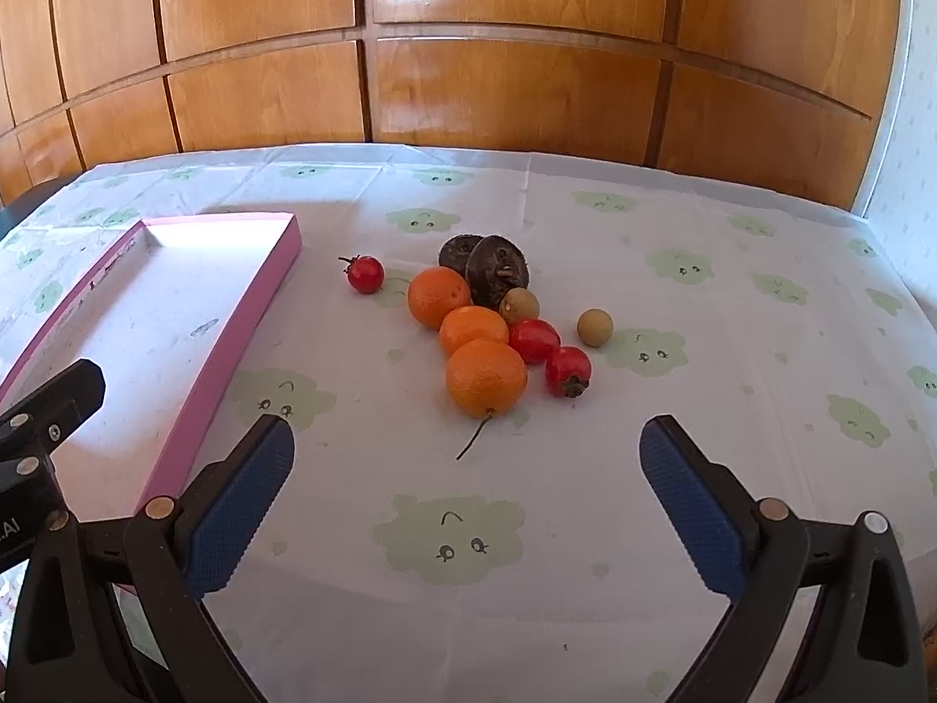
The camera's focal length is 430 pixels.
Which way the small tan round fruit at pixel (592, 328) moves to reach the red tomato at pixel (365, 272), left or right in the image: left.
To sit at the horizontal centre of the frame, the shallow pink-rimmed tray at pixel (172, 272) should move right.
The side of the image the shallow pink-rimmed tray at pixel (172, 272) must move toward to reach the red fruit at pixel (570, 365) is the right.
